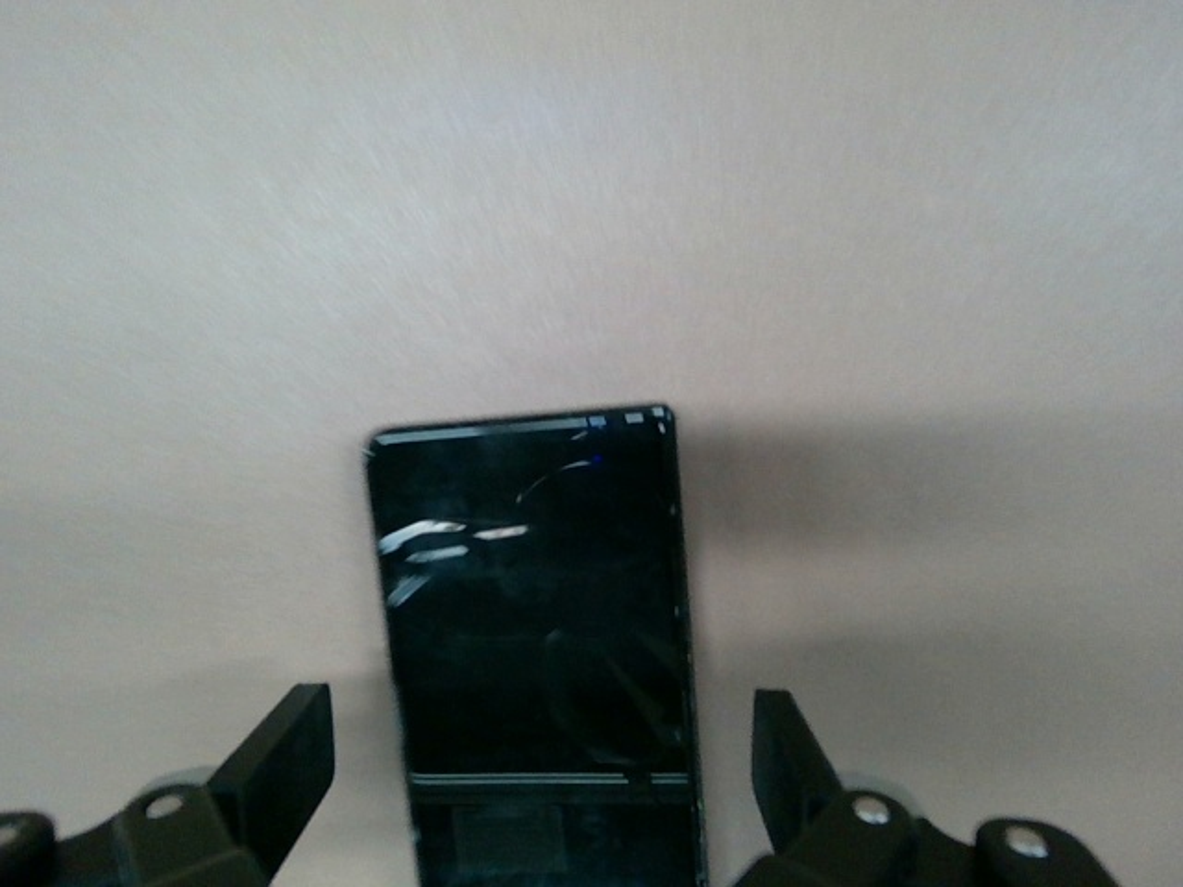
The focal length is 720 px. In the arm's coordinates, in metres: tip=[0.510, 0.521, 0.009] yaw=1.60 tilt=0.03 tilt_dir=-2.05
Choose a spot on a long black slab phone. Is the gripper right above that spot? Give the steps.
Long black slab phone: pixel (538, 647)
Where the gripper would land: (552, 690)
Offset right in the image ≈ -0.004 m
Offset up in the image ≈ 0.011 m
Image right, in the arm's axes = (cos(yaw), sin(yaw)) = (cos(1.60), sin(1.60)) = (-0.029, 1.000)
Image up, in the arm's axes = (-sin(yaw), cos(yaw)) = (-1.000, -0.029)
Move = offset right · image right + offset up · image up = -0.004 · (-0.029, 1.000) + 0.011 · (-1.000, -0.029) = (-0.011, -0.004) m
Target = tip + move = (0.510, 0.521) + (-0.011, -0.004) = (0.499, 0.517) m
Distance to move = √((-0.011)² + (-0.004)²) = 0.012 m
Lined up (within 0.02 m)? 0.012 < 0.02, so yes
